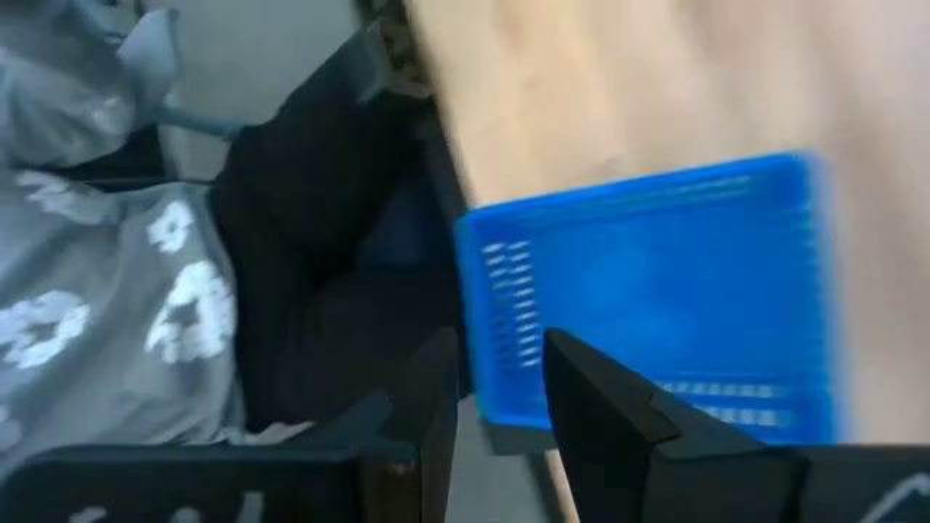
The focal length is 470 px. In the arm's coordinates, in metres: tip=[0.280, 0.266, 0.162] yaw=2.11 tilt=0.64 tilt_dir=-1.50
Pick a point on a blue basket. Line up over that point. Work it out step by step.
Blue basket: at (663, 263)
Spot straight below the gripper: (659, 277)
Gap right in the picture ≈ 0.002 m
Gap up in the picture ≈ 0.008 m
Picture right, in the arm's axes = (cos(yaw), sin(yaw)) = (cos(2.11), sin(2.11)) = (-0.513, 0.858)
Picture up, in the arm's axes = (-sin(yaw), cos(yaw)) = (-0.858, -0.513)
Move = gap right × picture right + gap up × picture up = 0.002 × (-0.513, 0.858) + 0.008 × (-0.858, -0.513) = (-0.008, -0.002) m
New position = tip + move = (0.280, 0.266) + (-0.008, -0.002) = (0.272, 0.264) m
Distance to move = √((-0.008)² + (-0.002)²) = 0.008 m
Lined up already (within 0.02 m)? 0.008 < 0.02, so yes
